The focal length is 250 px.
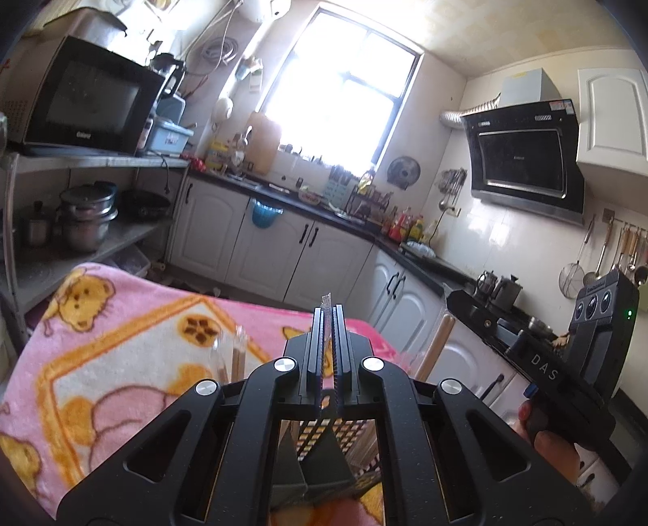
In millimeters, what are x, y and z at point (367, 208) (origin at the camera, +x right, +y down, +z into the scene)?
(358, -395, 1960)

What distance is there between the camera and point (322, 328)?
4.13 inches

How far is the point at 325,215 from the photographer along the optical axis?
151.3cm

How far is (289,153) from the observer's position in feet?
6.159

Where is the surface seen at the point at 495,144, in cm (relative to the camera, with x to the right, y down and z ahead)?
(102.4, -67.7, 110.6)

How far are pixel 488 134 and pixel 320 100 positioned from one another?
1391mm

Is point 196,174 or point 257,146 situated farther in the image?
point 257,146

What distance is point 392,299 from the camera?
1.204 m

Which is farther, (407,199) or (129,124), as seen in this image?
(407,199)

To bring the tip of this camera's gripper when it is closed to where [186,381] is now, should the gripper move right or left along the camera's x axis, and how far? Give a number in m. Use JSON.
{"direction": "left", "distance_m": 0.200}

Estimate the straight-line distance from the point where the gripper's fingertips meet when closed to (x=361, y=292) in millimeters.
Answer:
1438

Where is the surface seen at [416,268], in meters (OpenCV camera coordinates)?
(0.417, 0.046, 1.070)

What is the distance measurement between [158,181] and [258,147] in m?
0.814

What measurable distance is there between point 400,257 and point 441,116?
5.409 ft

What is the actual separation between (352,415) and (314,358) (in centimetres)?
2.6

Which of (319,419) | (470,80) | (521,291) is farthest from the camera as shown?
(470,80)

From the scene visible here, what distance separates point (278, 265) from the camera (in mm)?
1536

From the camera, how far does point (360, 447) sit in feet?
0.710

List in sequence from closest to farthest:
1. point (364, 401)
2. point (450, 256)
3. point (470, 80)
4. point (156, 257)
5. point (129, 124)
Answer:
1. point (364, 401)
2. point (129, 124)
3. point (156, 257)
4. point (450, 256)
5. point (470, 80)

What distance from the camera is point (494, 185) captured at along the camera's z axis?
1.234 metres

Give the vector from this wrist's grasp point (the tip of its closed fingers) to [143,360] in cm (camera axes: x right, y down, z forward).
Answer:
(-27.0, 12.0, 15.2)

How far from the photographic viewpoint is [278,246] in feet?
4.898

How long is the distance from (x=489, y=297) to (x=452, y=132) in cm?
169.8

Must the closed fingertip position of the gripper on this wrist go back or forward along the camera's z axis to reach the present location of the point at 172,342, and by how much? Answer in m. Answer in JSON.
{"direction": "forward", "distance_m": 0.219}

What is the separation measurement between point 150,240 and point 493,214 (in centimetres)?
214.9

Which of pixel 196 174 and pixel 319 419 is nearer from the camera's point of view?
pixel 319 419

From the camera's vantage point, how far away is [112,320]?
1.008 ft
